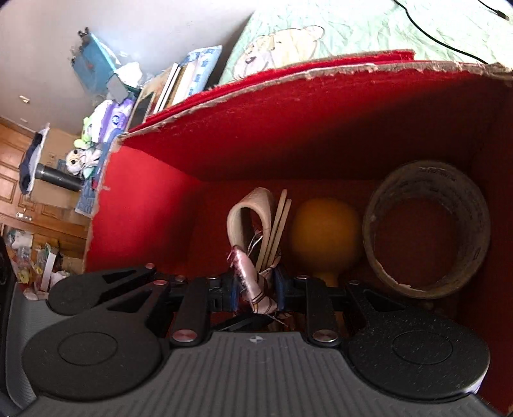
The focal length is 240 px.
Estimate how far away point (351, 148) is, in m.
0.149
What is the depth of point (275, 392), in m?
0.038
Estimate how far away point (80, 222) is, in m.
0.958
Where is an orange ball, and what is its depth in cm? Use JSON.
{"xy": [326, 242], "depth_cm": 14.5}
